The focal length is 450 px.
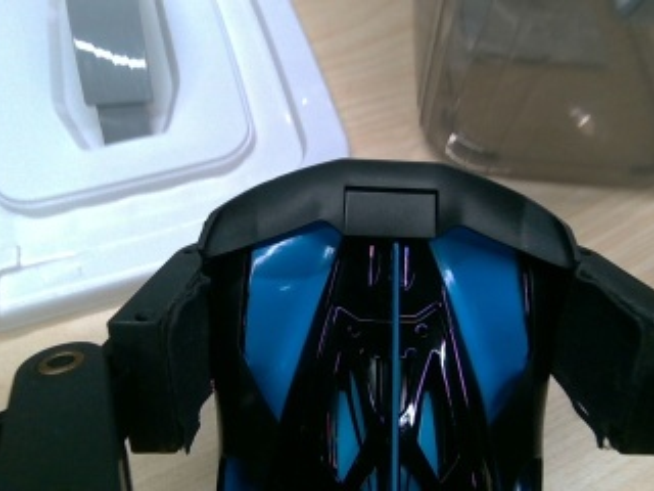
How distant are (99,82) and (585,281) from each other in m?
0.172

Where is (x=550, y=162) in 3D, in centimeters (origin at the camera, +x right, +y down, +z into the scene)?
(9.5, -3.5, 18.4)

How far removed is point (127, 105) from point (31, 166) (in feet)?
0.138

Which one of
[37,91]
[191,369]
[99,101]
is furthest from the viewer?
[37,91]

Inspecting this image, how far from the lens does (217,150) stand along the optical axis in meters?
0.176

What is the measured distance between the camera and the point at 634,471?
13.5 centimetres

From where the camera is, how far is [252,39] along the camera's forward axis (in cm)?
21.4

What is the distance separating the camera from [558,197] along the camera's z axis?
0.182m

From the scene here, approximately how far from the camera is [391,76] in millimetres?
212

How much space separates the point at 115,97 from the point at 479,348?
0.158m

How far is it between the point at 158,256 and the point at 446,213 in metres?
0.110

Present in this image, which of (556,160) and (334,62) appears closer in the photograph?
(556,160)

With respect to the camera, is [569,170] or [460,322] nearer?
[460,322]

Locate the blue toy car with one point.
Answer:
(391, 338)

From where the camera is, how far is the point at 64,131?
0.582 feet

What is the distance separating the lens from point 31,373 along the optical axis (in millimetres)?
63

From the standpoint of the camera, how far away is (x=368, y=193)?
0.077 meters

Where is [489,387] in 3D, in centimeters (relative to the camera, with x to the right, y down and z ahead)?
(2.9, 2.5, 7.7)
